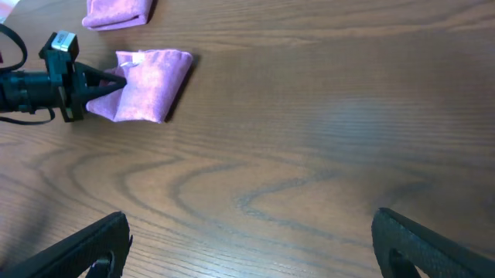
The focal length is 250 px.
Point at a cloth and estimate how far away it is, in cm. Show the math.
Position in the image: (153, 69)
Edge pixels: (121, 120), (154, 50)
Span in pixels = √((154 - 121)² + (120 - 50)²) = 77 px
Real span ≈ 11.9 cm
Depth = focal length · real span / span in pixels = 250 · 11.9 / 77 = 38.6 cm
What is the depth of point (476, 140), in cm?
23.1
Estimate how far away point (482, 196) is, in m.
0.214
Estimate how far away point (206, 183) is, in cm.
30.9
